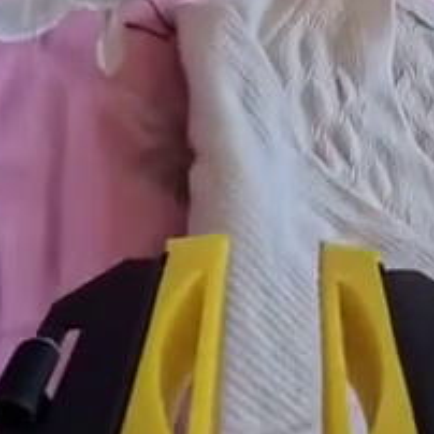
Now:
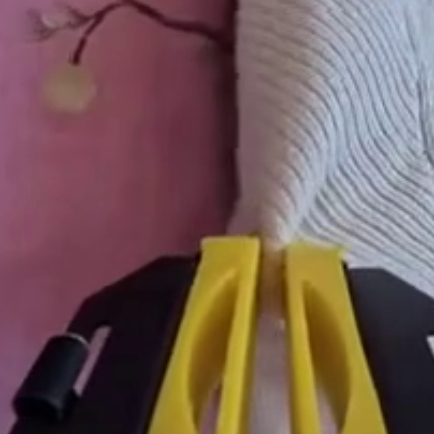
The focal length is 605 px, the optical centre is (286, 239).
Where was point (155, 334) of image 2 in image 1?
on the gripper
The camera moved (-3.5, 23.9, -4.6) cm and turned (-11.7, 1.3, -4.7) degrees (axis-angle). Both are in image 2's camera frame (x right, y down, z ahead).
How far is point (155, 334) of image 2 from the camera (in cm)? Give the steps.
Same point in image 1: it moves with the camera, so can't triangulate
Depth by eye ≈ 9.5 cm
